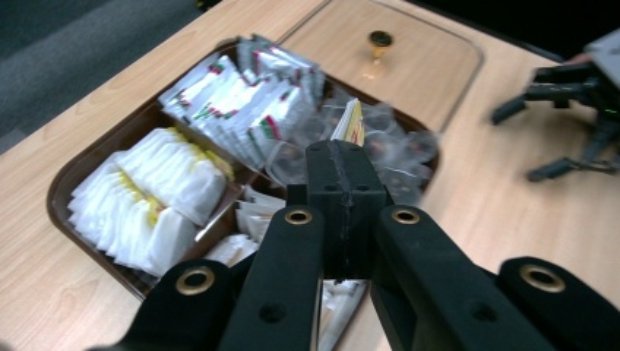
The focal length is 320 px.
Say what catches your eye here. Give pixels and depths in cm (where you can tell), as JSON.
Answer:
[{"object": "tray", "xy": [66, 198], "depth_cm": 25.8}, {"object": "sachet", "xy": [351, 120]}]

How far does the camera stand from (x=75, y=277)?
273 mm

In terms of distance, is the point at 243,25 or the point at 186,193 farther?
the point at 243,25

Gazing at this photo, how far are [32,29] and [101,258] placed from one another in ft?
5.82

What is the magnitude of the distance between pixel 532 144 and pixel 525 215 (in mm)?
99

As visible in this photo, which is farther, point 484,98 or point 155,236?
point 484,98

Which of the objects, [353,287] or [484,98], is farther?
[484,98]

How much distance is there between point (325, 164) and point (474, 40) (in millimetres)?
459

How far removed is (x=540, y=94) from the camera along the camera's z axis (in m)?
0.34

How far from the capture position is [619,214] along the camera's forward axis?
0.33 metres

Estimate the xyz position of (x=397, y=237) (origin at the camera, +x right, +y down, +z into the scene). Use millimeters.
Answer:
(19, 14, 71)

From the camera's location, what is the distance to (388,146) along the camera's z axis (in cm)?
27.8

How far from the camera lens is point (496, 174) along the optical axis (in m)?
0.34

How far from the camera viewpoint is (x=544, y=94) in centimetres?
33.9

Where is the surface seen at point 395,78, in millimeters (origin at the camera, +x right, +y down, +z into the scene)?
(110, -126, 410)

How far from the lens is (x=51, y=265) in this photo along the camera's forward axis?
0.28m

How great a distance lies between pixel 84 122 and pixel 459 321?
16.66 inches

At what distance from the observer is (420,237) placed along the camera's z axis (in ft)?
0.23
